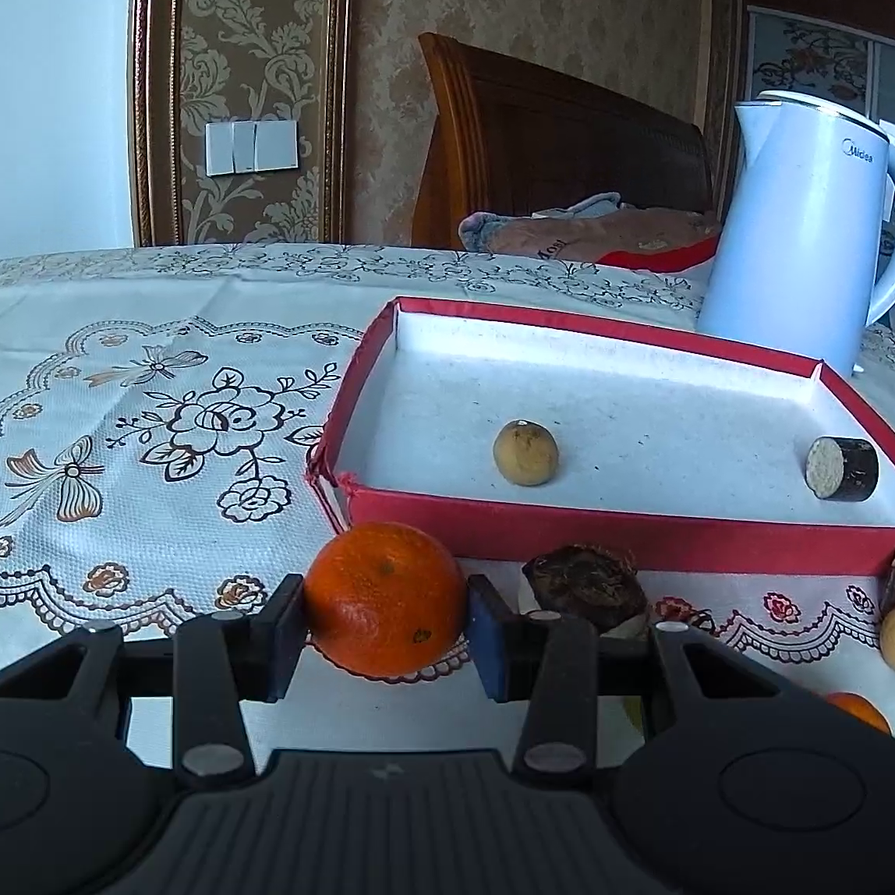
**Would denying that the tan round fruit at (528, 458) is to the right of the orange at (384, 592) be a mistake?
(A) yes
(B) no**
(A) yes

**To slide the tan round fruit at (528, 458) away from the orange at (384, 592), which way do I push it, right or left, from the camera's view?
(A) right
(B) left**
(A) right

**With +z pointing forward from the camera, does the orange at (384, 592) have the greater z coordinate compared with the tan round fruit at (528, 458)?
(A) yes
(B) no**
(B) no

